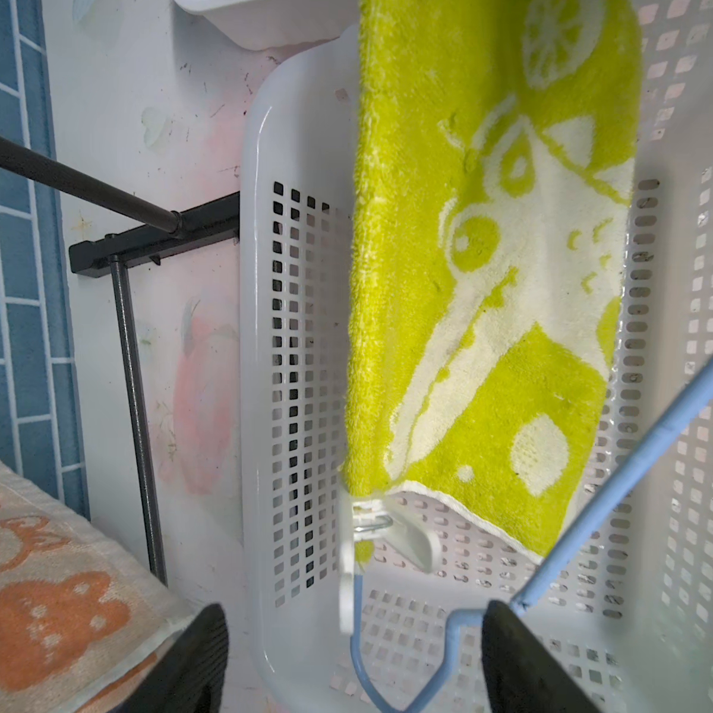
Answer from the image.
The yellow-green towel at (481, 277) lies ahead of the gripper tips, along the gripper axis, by 14.9 centimeters.
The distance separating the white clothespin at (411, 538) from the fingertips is 21.1 centimeters.
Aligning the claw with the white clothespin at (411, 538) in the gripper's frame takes 4.2 centimeters to the right and 14.0 centimeters down.
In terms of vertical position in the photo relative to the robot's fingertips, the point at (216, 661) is further down.
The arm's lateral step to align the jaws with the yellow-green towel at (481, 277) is 6.7 centimeters to the right.
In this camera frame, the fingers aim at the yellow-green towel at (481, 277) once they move up.
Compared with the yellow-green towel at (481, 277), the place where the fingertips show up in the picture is lower.
